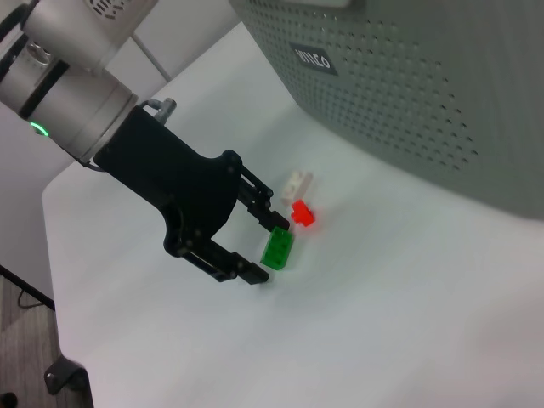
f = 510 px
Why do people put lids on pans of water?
A lid traps heat, so the water boils sooner.

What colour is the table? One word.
White

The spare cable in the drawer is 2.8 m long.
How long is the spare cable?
2.8 m

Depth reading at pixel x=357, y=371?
306 mm

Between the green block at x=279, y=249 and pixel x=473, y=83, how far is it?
201 mm

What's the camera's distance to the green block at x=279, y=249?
397 mm

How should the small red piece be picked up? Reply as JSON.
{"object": "small red piece", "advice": "Pinch it gently by its sides and lift straight up."}

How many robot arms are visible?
One arm

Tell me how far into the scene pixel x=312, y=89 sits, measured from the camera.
419 mm

